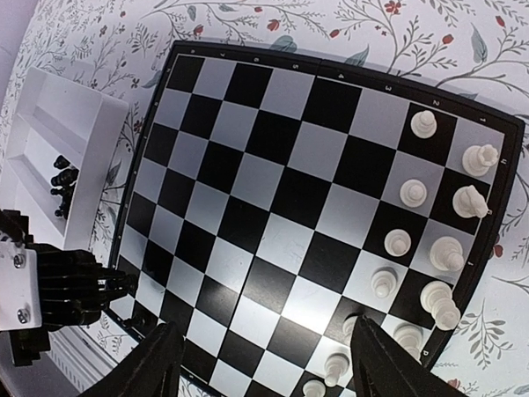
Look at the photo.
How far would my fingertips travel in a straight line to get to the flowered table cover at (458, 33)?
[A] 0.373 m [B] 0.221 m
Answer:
[B] 0.221 m
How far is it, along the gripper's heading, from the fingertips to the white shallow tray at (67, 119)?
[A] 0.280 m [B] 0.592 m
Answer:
[A] 0.280 m
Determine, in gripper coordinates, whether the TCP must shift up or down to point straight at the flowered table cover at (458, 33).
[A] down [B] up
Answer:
[B] up
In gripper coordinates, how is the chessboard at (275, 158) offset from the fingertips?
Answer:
right by 0.009 m, up by 0.018 m, forward by 0.123 m
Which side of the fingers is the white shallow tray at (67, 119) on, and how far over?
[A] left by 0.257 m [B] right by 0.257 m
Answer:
[A] left by 0.257 m
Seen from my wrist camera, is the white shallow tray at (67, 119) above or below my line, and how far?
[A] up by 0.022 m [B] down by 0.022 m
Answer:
[A] up by 0.022 m
